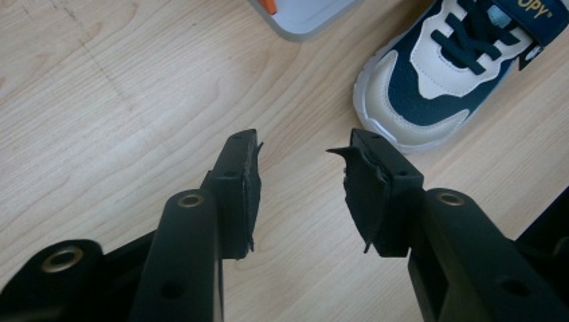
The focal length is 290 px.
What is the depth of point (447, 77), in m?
0.20
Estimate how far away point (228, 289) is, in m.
0.21
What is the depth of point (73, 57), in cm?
23.0
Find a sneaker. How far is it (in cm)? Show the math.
Pixel: (430, 77)
Edges: (420, 19), (490, 93)
Size in pixels = sqrt((490 - 420)^2 + (93 - 19)^2) = 102 px
Physical size: about 7.4 cm
Depth = focal length * physical size / size in pixels = 290 * 7.4 / 102 = 21.0 cm
